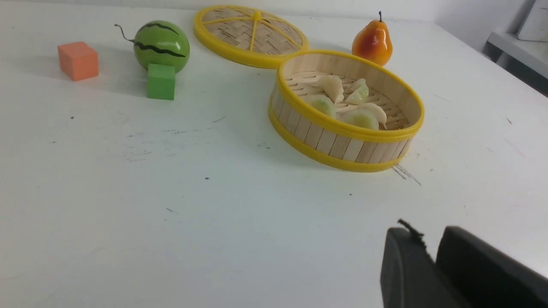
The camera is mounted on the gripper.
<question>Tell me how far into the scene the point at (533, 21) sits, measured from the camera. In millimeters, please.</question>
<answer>1299 millimeters.</answer>
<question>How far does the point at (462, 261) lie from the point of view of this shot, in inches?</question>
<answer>4.1 inches.</answer>
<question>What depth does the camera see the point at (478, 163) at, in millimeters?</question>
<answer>614 millimeters.</answer>
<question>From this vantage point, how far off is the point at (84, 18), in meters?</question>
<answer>0.654 meters.</answer>
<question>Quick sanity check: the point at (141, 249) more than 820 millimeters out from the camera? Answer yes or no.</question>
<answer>No.</answer>
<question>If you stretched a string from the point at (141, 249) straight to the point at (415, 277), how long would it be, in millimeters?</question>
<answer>315 millimeters.</answer>
